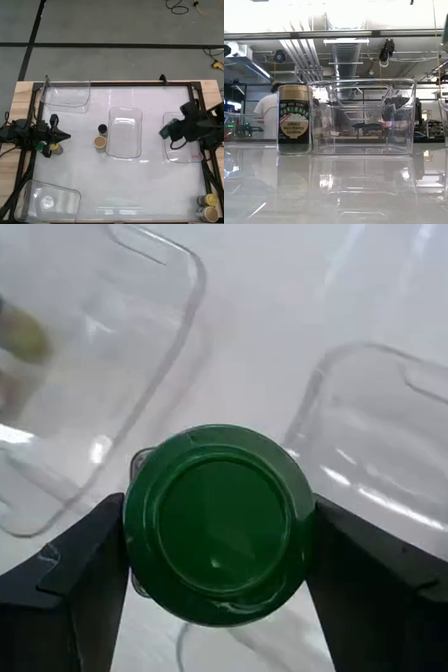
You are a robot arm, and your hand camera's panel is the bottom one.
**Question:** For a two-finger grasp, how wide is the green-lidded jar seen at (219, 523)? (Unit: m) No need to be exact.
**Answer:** approx. 0.04 m

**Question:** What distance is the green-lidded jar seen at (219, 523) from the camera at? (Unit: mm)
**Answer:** approx. 91 mm

